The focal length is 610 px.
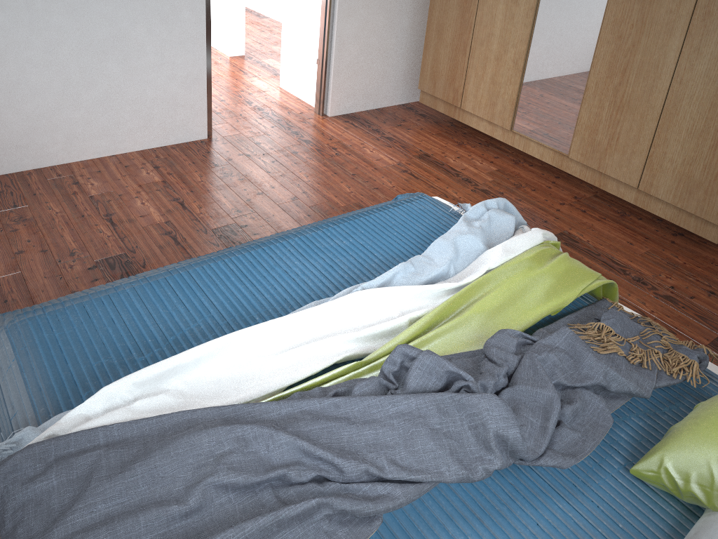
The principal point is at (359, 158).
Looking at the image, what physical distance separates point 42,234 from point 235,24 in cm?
317

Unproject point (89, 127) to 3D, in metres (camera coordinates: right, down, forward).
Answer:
(-1.51, -0.17, 3.42)

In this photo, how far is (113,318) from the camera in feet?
6.15

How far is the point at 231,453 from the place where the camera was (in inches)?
51.6

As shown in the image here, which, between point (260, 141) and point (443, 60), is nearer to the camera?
point (260, 141)

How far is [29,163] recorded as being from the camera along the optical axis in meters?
3.30

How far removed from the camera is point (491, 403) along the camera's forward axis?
55.2 inches

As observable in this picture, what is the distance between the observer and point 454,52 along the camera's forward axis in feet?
13.6

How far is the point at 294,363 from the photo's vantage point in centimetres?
171

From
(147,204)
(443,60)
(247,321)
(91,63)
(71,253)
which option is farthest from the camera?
(443,60)

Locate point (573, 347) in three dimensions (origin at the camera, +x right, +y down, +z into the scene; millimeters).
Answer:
(616, 542, 1753)

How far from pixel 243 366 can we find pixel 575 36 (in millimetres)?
2607

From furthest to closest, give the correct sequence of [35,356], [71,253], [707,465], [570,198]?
[570,198]
[71,253]
[35,356]
[707,465]

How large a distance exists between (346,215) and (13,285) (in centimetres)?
136

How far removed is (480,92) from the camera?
13.2ft

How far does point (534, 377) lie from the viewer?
1609 millimetres

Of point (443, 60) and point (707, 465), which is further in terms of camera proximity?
point (443, 60)

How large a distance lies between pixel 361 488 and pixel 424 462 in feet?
0.50

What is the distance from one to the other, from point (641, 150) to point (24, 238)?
303 cm

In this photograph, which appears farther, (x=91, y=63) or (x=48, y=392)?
(x=91, y=63)

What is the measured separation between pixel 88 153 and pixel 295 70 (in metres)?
1.75

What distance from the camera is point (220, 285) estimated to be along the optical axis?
2.07 metres

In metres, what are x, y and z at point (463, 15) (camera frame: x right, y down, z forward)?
(0.68, -0.93, 4.01)
